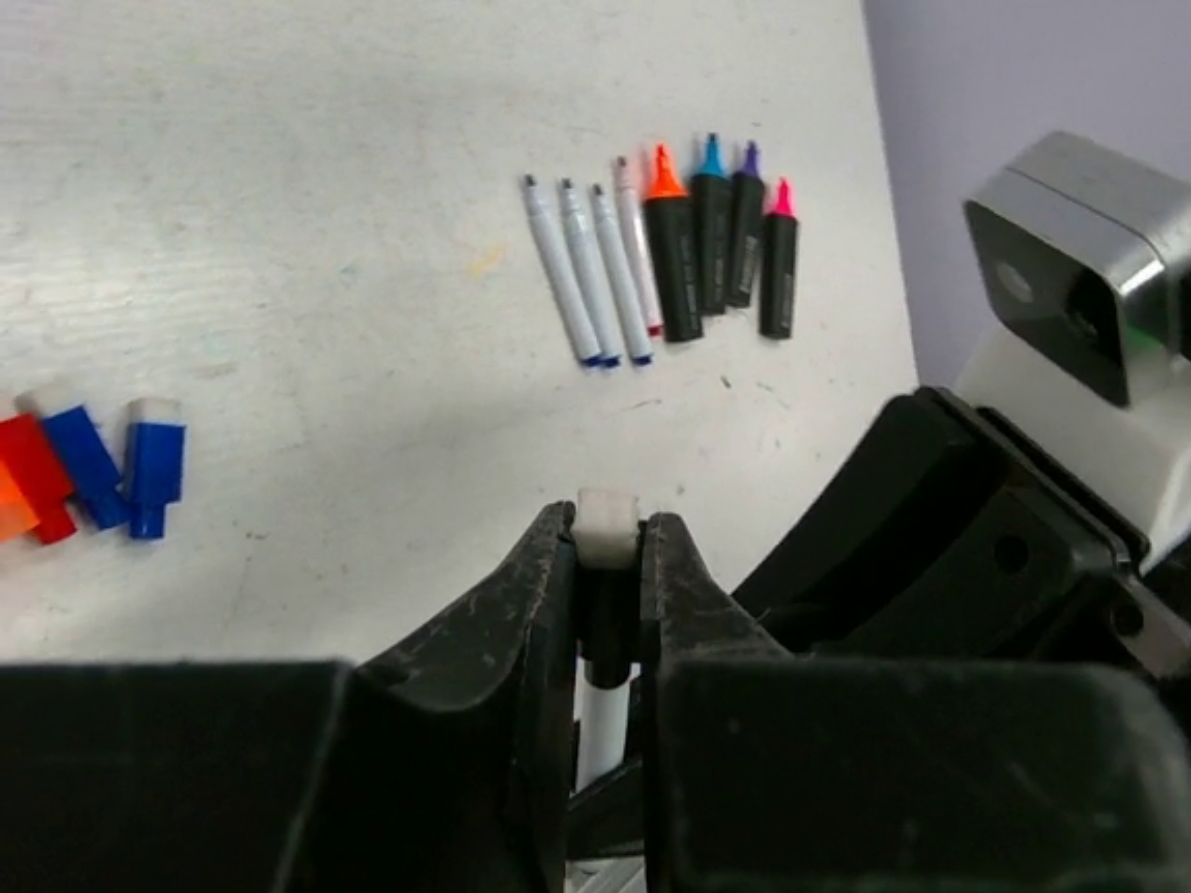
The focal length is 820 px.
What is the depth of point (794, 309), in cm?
52.6
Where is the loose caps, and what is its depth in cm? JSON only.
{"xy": [88, 471], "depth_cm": 21.3}
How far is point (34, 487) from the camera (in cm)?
20.2
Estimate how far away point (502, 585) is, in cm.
10.5
